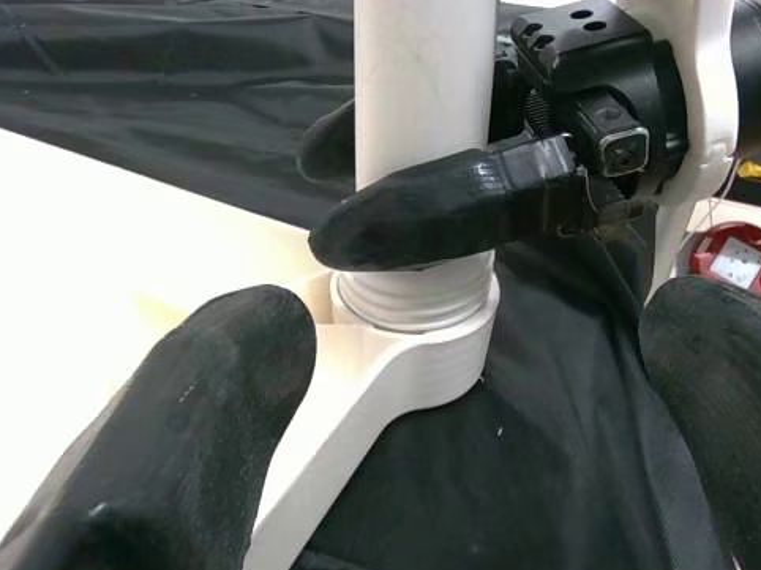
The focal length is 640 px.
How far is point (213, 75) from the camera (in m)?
0.43
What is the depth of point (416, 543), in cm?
17.1
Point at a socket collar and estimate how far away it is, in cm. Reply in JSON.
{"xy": [412, 313], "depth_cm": 19.2}
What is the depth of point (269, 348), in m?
0.09
